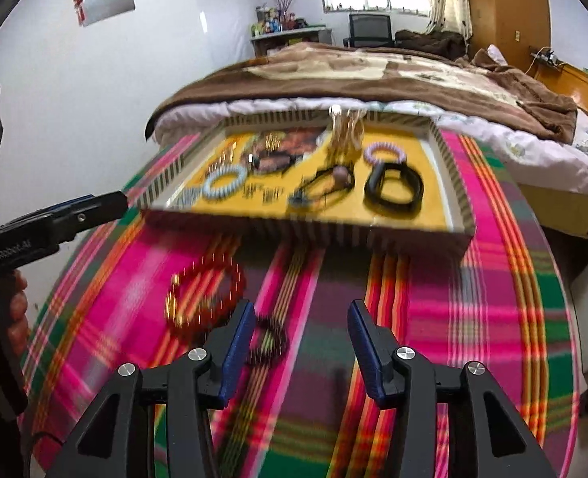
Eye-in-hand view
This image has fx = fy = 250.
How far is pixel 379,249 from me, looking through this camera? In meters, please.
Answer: Depth: 0.179 m.
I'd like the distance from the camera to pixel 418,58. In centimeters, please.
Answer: The depth is 118.8 cm.
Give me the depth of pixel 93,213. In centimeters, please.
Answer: That's 11.3 cm.
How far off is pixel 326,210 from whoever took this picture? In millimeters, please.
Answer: 222 mm from the camera.
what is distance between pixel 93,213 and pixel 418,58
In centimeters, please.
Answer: About 188.2 cm, straight-line.
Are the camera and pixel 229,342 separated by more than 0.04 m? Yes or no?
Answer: yes
